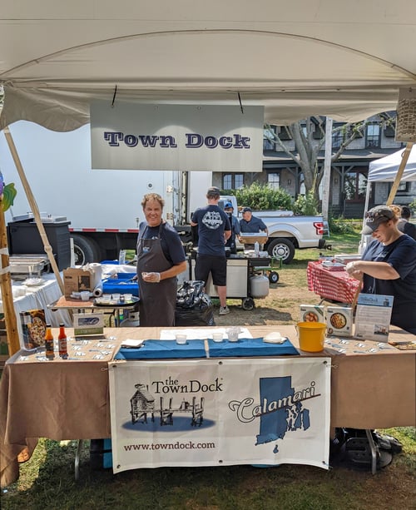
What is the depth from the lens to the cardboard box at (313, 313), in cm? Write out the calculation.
Edge pixels: (299, 312), (324, 314)
Actual size parallel to the image plane ~ 16.1 cm
Size in pixels = sqrt((324 - 299)**2 + (314 - 312)**2) = 25 px
Focal length ~ 440 px
Depth = focal length * actual size / size in pixels = 440 * 16.1 / 25 = 283.4 cm
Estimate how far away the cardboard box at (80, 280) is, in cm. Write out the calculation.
Edge pixels: (63, 282), (94, 282)
Actual size parallel to the image plane ~ 29.6 cm
Size in pixels = 94 - 63 = 31 px
Depth = focal length * actual size / size in pixels = 440 * 29.6 / 31 = 420.1 cm
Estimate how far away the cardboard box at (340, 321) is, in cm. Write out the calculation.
Edge pixels: (339, 306), (339, 336)
Actual size parallel to the image plane ~ 19.8 cm
Size in pixels = 336 - 306 = 30 px
Depth = focal length * actual size / size in pixels = 440 * 19.8 / 30 = 290.4 cm
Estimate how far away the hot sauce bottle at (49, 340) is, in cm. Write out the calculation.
Edge pixels: (48, 325), (50, 359)
Actual size parallel to the image plane ~ 20.6 cm
Size in pixels = sqrt((50 - 48)**2 + (359 - 325)**2) = 34 px
Depth = focal length * actual size / size in pixels = 440 * 20.6 / 34 = 266.6 cm
